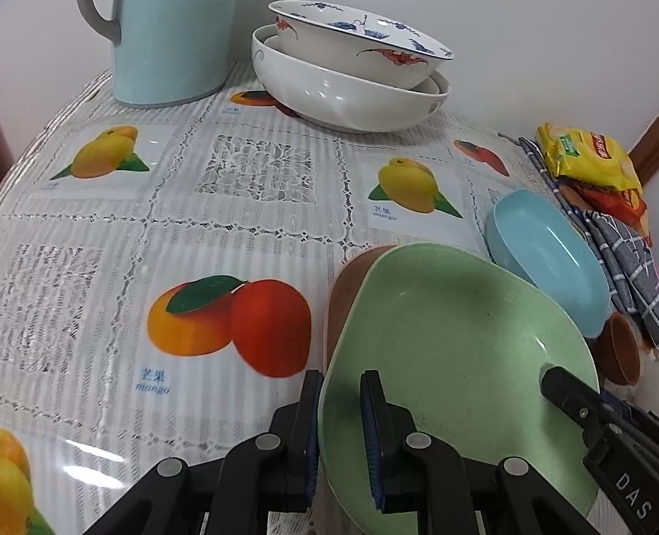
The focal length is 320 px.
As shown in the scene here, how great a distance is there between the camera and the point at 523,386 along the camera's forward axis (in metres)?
0.143

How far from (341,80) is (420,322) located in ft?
0.575

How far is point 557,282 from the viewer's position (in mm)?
242

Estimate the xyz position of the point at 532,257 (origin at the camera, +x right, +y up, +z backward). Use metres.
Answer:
(0.183, 0.013, -0.248)

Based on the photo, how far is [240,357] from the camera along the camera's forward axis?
0.143 metres

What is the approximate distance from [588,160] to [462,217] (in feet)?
1.005

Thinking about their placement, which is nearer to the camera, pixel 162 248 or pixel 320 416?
pixel 320 416

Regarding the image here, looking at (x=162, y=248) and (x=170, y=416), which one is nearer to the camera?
(x=170, y=416)

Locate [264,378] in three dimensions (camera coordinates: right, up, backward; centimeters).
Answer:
(-3.1, -5.1, -14.1)

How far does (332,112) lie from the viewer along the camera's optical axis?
0.235 m

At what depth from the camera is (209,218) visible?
184mm

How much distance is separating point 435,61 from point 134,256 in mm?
262

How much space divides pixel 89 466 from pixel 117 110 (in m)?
0.294

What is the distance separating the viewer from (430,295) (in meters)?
0.158

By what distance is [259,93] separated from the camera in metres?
0.292

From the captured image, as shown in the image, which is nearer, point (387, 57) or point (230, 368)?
point (230, 368)

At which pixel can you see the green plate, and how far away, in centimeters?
[455, 354], 14.9 centimeters

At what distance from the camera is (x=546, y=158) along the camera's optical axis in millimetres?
381
